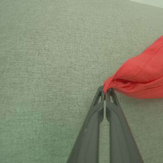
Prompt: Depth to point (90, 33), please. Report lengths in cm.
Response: 18.8 cm from the camera.

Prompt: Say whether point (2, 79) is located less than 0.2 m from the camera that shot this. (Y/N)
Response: Y.

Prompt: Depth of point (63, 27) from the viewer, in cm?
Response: The camera is 19.1 cm from point (63, 27).

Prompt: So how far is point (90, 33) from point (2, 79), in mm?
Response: Roughly 139 mm.

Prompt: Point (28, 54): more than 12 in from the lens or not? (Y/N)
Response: N.

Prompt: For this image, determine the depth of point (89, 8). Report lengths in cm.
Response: Point (89, 8) sits about 23.6 cm away.

